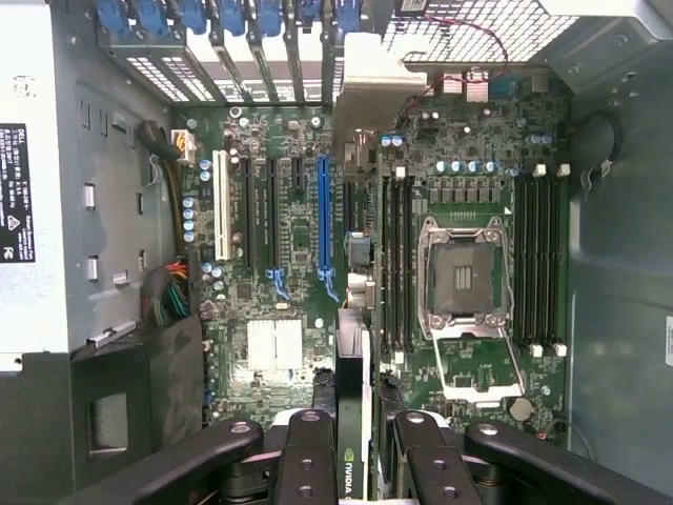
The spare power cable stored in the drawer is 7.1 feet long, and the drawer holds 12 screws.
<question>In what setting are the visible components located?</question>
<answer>Inside an open computer case</answer>
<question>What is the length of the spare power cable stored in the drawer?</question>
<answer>The spare power cable is 7.1 feet long.</answer>
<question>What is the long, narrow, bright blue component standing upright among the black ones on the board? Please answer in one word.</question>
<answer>Slot</answer>
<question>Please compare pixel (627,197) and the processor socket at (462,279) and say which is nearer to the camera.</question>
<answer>Pixel (627,197).</answer>
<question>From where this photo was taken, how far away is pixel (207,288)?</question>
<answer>33.9 centimetres.</answer>
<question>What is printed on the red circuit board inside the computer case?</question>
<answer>The circuit board is green, not red.</answer>
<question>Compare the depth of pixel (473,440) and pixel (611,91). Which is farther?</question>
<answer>Pixel (611,91).</answer>
